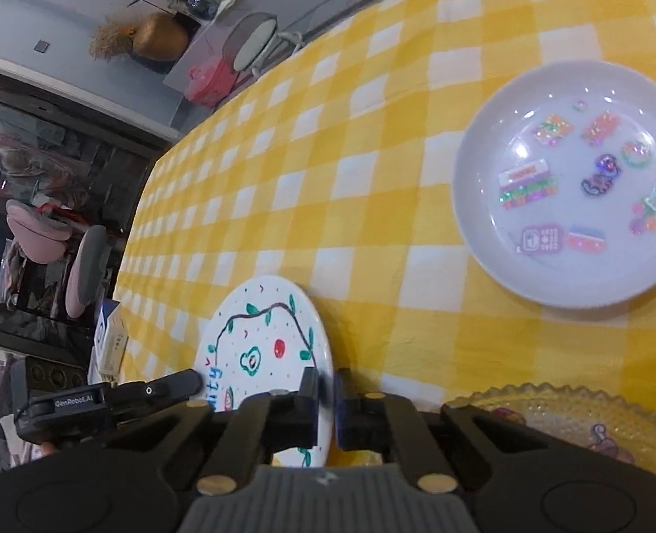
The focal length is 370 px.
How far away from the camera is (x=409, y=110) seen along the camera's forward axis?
0.183m

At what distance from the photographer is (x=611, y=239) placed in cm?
9.3

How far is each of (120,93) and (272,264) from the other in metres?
2.590

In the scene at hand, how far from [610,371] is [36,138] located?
3.151 metres

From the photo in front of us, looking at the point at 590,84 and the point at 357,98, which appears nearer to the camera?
the point at 590,84

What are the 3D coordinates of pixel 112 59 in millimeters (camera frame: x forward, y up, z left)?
(1946, 1417, 1436)

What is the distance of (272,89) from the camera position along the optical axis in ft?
1.073

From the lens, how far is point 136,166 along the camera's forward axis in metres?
2.511

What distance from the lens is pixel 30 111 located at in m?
1.792

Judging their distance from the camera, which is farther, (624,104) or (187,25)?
(187,25)

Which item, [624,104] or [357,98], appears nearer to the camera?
[624,104]

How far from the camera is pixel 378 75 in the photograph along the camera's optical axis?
21.3 cm

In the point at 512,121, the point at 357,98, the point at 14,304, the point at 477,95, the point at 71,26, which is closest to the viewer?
the point at 512,121

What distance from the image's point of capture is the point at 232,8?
1422mm

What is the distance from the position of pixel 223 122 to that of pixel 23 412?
1.186 feet

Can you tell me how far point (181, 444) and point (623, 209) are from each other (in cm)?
13.8

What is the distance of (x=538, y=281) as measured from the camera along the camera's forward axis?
10.7cm

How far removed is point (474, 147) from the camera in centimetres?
13.6

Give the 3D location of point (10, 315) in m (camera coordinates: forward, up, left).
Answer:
(1.602, -0.253, 1.851)

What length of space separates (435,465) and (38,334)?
2476mm

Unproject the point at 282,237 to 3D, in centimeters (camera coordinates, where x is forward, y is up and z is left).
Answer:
(23.4, 1.8, 2.8)

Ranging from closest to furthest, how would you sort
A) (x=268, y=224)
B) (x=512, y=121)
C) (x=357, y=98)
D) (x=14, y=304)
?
(x=512, y=121) < (x=357, y=98) < (x=268, y=224) < (x=14, y=304)

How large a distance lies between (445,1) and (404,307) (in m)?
0.194
